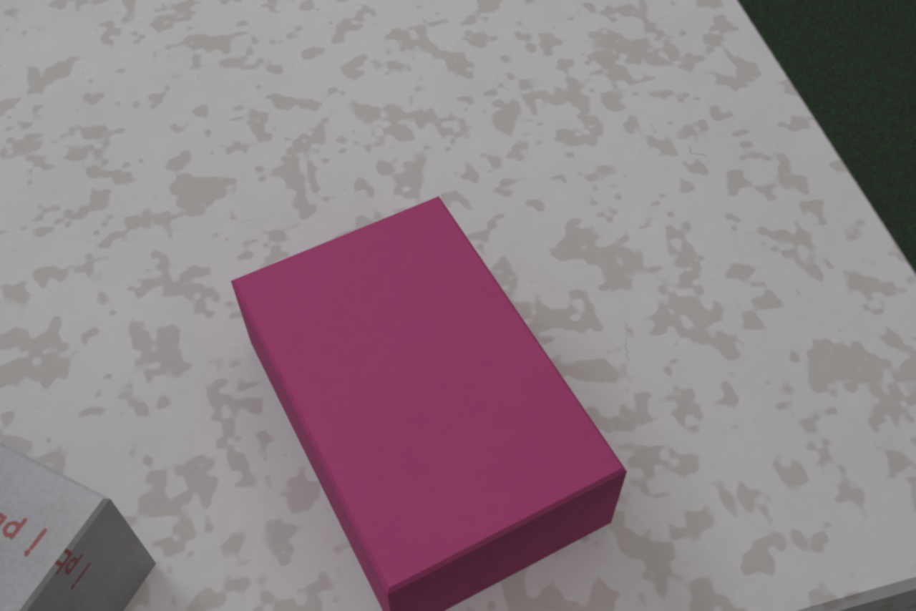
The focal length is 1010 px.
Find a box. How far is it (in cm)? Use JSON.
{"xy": [427, 409], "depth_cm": 20.9}
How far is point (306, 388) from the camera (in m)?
0.212
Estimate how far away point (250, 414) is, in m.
0.240
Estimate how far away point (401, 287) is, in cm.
22.6
